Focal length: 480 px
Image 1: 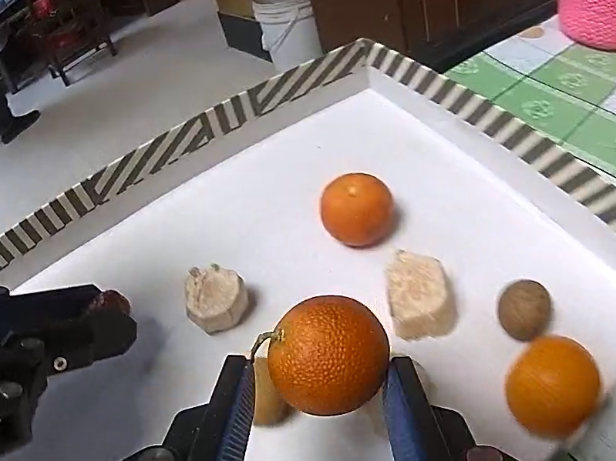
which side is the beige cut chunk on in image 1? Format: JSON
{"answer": "right"}

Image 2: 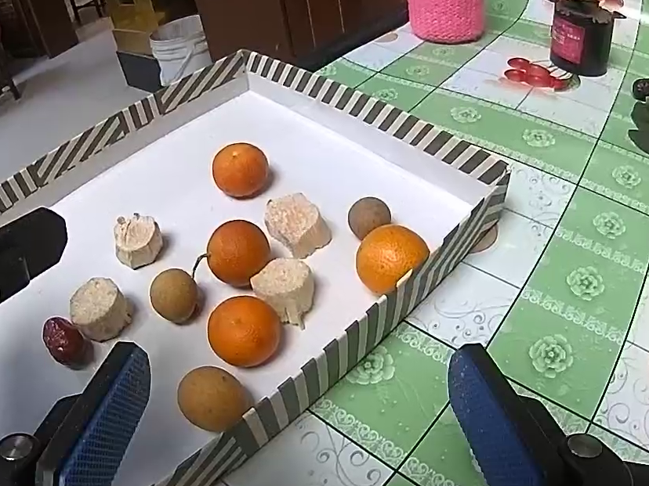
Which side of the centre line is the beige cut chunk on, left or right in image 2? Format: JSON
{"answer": "left"}

